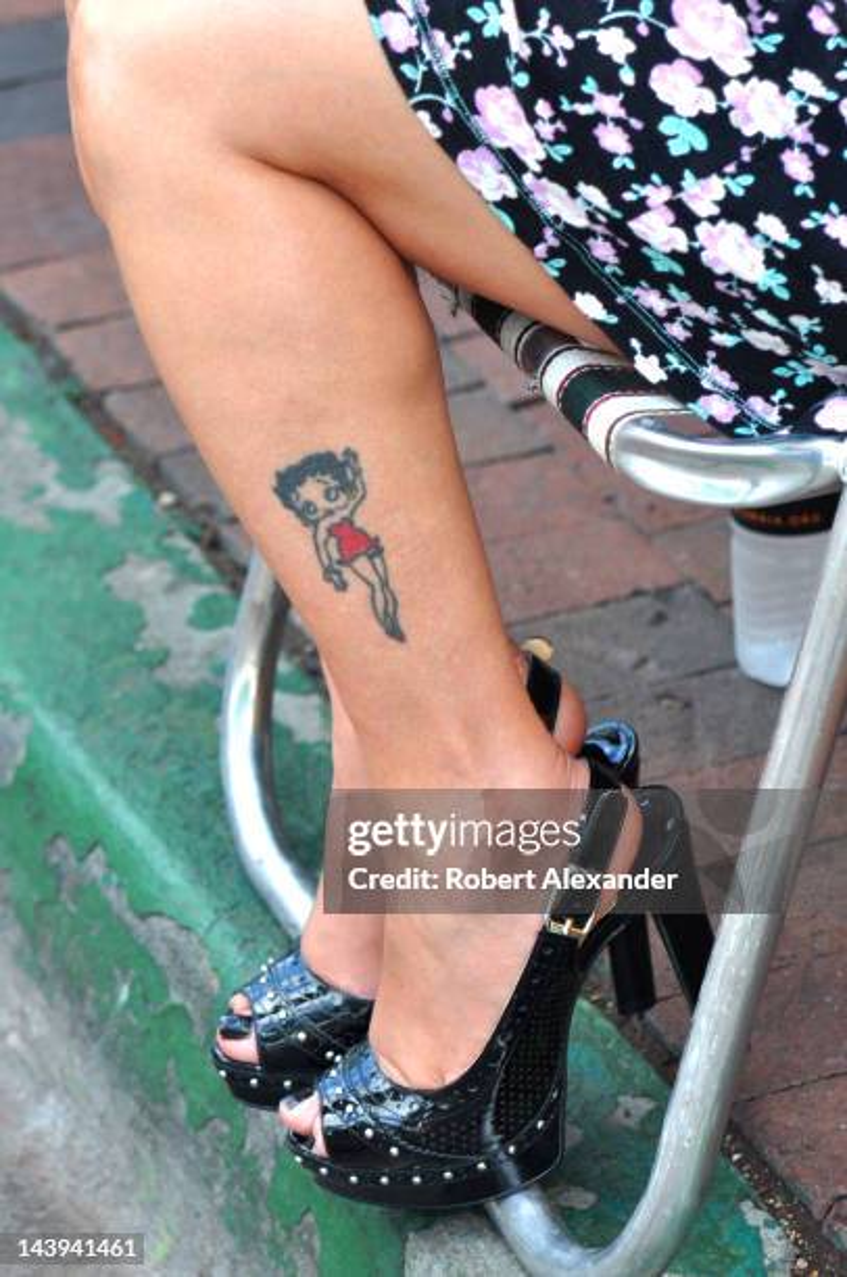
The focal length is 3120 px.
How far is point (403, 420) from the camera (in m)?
1.575
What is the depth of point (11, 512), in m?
2.440
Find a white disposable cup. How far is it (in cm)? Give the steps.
Location: (772, 597)
Opposite edges: (764, 681), (781, 533)
Span in pixels = sqrt((781 - 764)**2 + (681 - 533)**2) = 149 px
Physical span ~ 9.9 cm
Depth = focal length * physical span / span in pixels = 3120 * 9.9 / 149 = 207.3 cm
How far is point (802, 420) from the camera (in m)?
1.504
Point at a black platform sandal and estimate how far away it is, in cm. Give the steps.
Location: (328, 1010)
Opposite edges: (232, 1094), (612, 718)
Span in pixels = sqrt((612 - 232)**2 + (1094 - 718)**2) = 535 px
Physical span ~ 30.0 cm
Depth = focal length * physical span / span in pixels = 3120 * 30.0 / 535 = 175.0 cm
